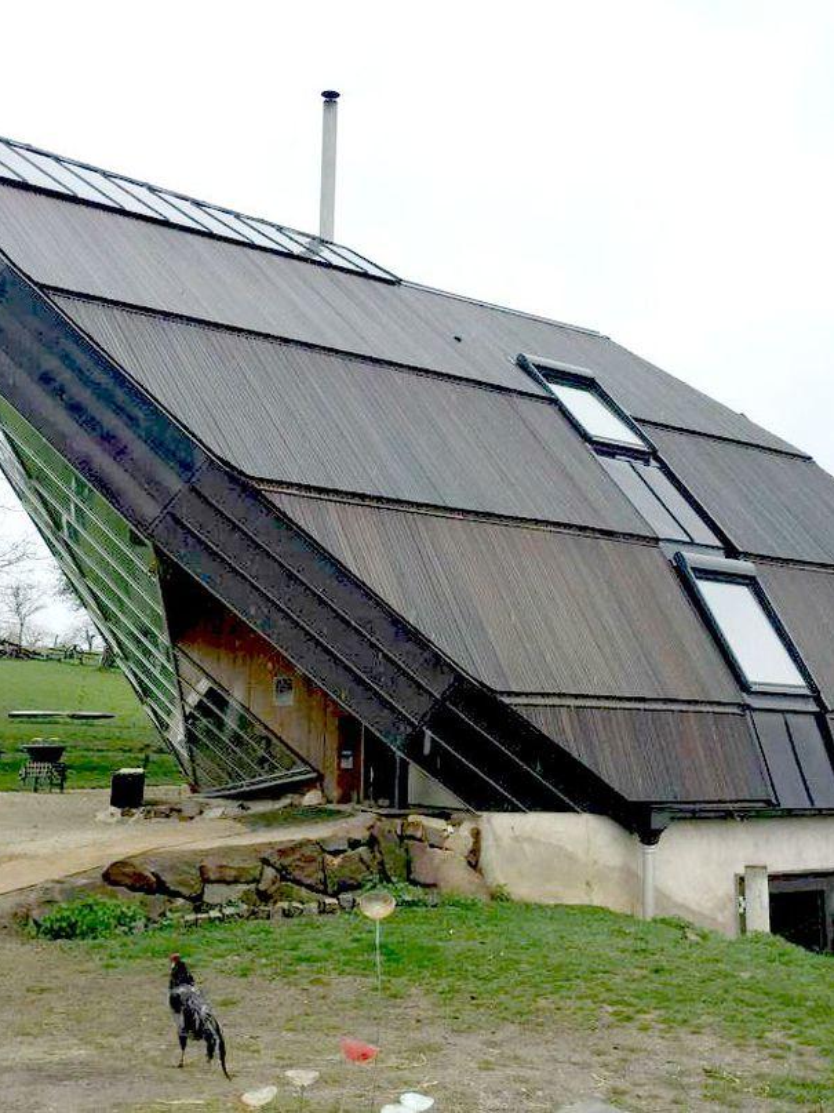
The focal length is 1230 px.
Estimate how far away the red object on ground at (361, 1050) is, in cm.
660.2
